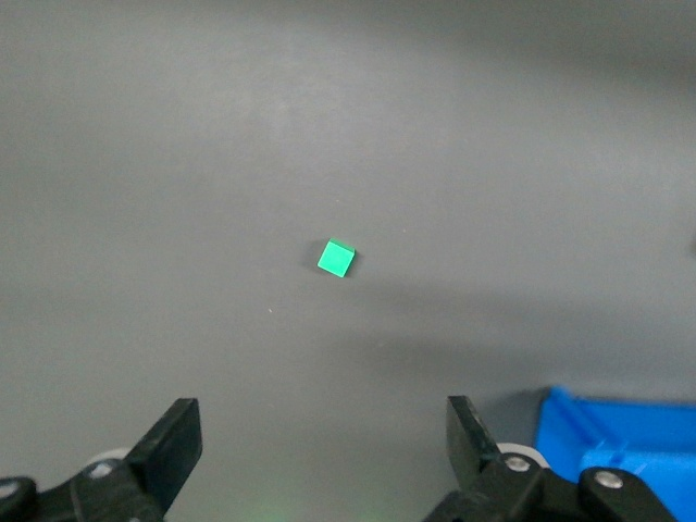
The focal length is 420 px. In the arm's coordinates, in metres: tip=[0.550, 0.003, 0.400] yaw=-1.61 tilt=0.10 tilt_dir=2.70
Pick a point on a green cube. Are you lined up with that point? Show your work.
Green cube: pixel (337, 258)
Where the gripper would land: (355, 257)
Offset right in the image ≈ -0.021 m
Offset up in the image ≈ 0.005 m
Image right, in the arm's axes = (cos(yaw), sin(yaw)) = (cos(-1.61), sin(-1.61)) = (-0.039, -0.999)
Image up, in the arm's axes = (-sin(yaw), cos(yaw)) = (0.999, -0.039)
Move = offset right * image right + offset up * image up = -0.021 * (-0.039, -0.999) + 0.005 * (0.999, -0.039) = (0.006, 0.021) m
Target = tip + move = (0.550, 0.003) + (0.006, 0.021) = (0.556, 0.024) m
Length of the move = sqrt(0.006^2 + 0.021^2) = 0.022 m
Lined up (within 0.02 m)? 0.022 >= 0.02, so no
